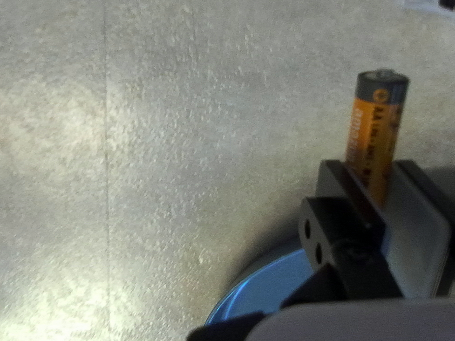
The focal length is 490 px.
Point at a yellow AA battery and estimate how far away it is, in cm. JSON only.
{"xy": [381, 91], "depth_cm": 13.9}
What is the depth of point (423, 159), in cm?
23.8
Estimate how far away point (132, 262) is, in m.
0.310
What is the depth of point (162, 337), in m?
0.350
